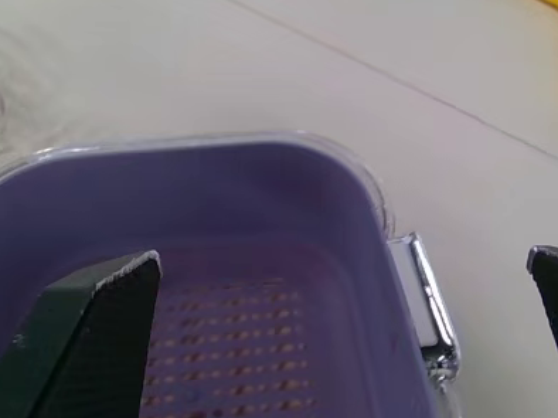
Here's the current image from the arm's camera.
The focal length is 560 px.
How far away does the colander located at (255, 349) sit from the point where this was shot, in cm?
Somewhere near 22.2cm.
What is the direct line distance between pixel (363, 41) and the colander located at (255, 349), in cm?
That's roughly 23.8cm.
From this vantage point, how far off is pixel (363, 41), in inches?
Looks like 14.8in.
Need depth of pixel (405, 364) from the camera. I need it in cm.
I'd estimate 15.7cm.
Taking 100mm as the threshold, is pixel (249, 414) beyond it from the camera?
Yes.
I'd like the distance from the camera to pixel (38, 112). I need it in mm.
Somewhere near 332mm.
